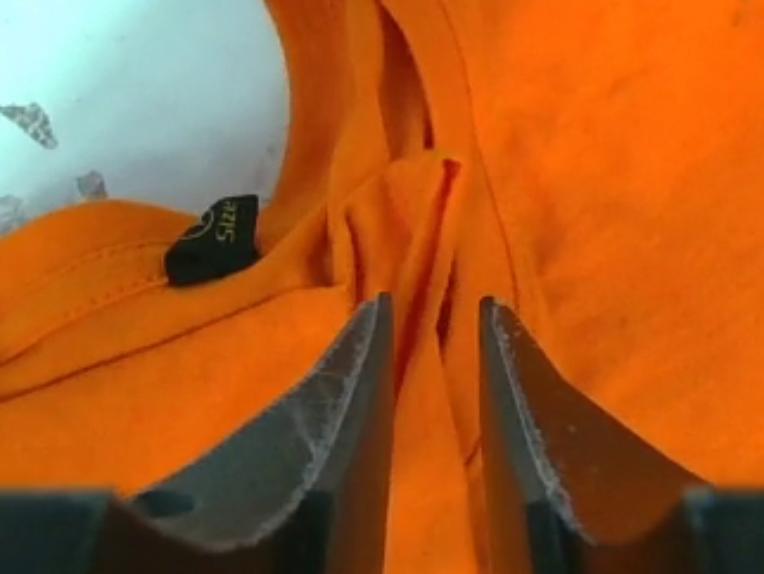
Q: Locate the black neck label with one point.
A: (217, 240)
